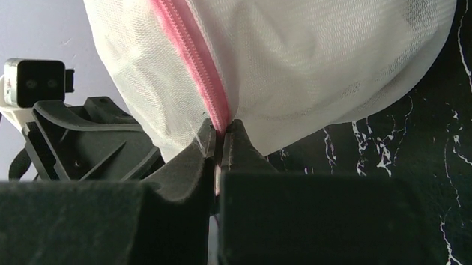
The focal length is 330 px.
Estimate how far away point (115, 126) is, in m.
0.23
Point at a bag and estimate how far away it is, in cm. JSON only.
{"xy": [269, 10], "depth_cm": 12.2}
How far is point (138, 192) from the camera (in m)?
0.03
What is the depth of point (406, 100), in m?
0.20
